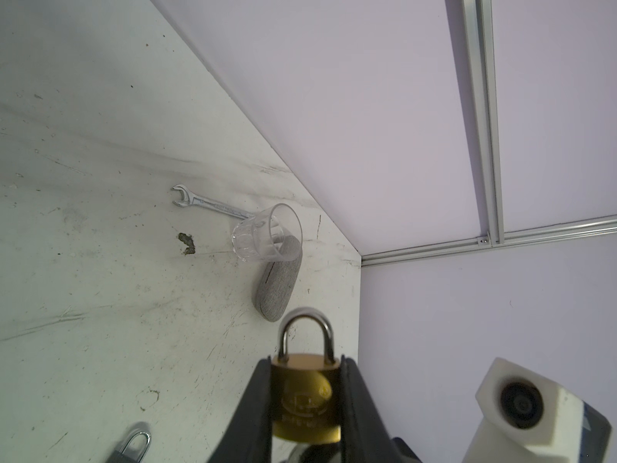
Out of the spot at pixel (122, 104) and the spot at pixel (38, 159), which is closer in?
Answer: the spot at pixel (38, 159)
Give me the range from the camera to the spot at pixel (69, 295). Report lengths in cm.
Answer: 24.4 cm
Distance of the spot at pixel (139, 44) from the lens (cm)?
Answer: 34.2 cm
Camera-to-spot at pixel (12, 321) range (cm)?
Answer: 21.2 cm
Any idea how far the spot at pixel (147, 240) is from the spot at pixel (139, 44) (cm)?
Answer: 24.7 cm
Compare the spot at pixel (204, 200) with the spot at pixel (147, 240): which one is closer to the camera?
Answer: the spot at pixel (147, 240)
